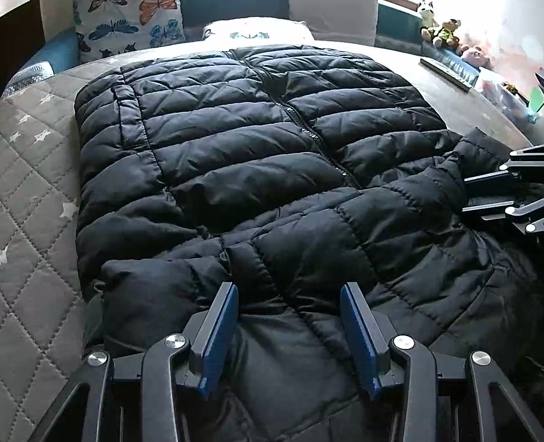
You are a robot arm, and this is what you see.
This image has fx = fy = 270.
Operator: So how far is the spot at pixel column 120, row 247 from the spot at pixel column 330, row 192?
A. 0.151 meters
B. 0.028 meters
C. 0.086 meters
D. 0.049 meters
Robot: A.
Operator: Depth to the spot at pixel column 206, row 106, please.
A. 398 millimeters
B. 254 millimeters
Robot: B.
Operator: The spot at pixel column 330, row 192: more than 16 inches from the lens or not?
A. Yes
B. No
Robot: B.
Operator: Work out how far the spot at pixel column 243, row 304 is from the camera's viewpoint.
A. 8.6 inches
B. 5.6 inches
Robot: B.
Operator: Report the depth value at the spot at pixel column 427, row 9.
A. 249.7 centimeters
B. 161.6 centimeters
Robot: B.
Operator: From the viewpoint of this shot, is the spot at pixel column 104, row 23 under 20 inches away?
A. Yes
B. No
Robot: B.
